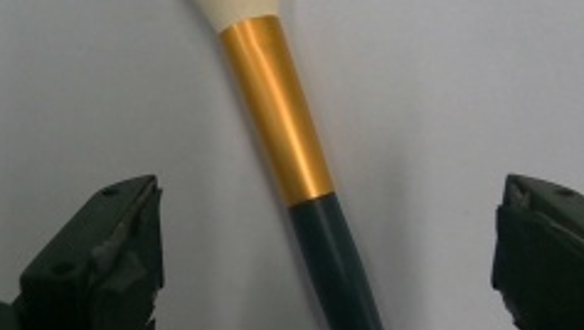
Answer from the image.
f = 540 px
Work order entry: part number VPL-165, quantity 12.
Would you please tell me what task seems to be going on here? The gripper appears to be positioned to pick up the brush.
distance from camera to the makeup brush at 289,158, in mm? 127 mm.
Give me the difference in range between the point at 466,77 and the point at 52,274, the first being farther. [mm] It's 77 mm deeper.
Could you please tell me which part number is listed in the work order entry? VPL-165
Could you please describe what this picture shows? A brush with pale bristles, a shiny gold-coloured metal band and a dark handle lies on a plain light grey surface, with a dark gripper finger on either side of it.
